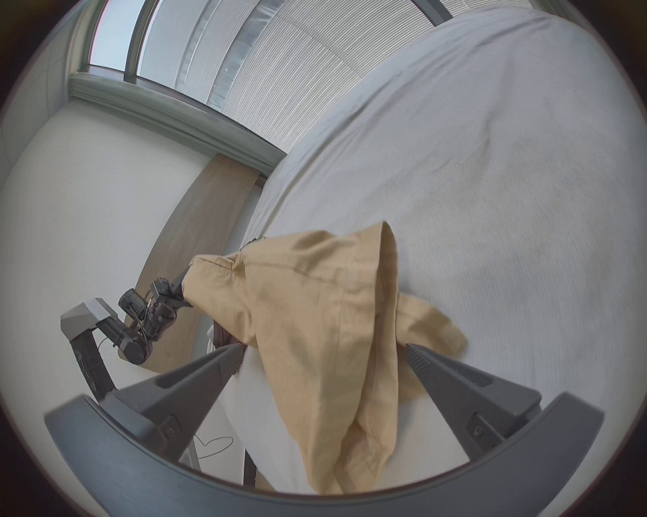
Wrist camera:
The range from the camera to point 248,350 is 37.5 cm.
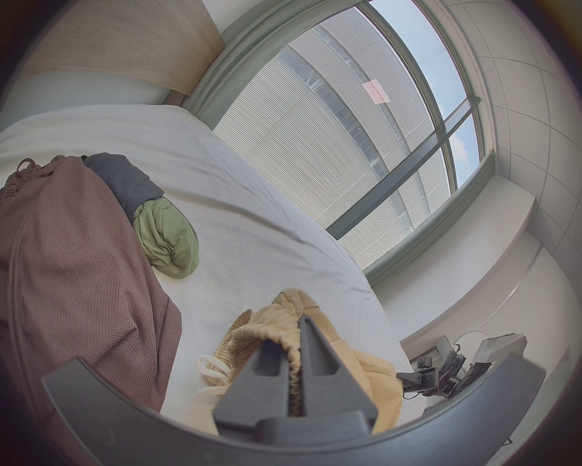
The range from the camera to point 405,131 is 109.9 cm.
